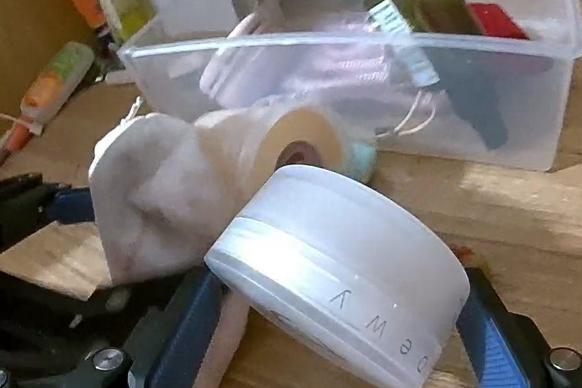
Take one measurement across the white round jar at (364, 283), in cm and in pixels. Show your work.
True span ≈ 5.8 cm
Opposite edges: (247, 204), (447, 339)
Apparent span = √((447 − 247)² + (339 − 204)²) = 241 px
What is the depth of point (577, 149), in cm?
19.4
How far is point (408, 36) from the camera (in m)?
0.164
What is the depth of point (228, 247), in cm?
9.5
